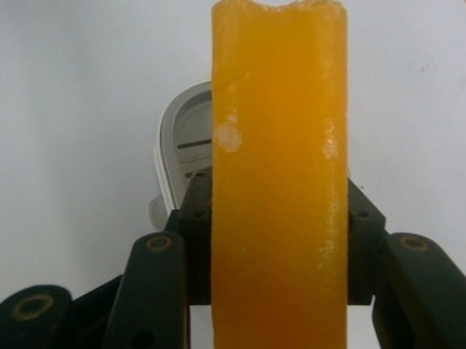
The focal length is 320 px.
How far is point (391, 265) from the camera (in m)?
0.068
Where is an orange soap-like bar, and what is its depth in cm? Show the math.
Position in the image: (280, 60)
Opposite edges: (214, 174), (345, 174)
Size in pixels = 345 − 214 = 131 px
Real size ≈ 3.0 cm
Distance from the camera = focal length × real size / size in pixels = 320 × 3.0 / 131 = 7.3 cm
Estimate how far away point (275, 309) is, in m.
0.071
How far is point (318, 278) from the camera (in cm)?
7.0
